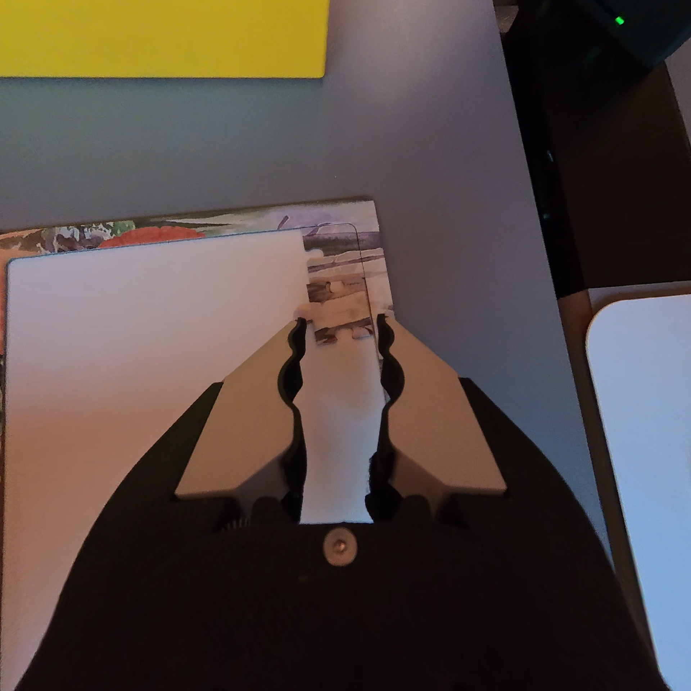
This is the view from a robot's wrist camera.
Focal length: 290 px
distance camera point x=622, y=99
Answer: 0.194 m
Could you estimate how far point x=531, y=87 is from the camera?
Answer: 0.195 m
Checking: how far is point x=332, y=443 from my camera right now?
Answer: 0.150 m
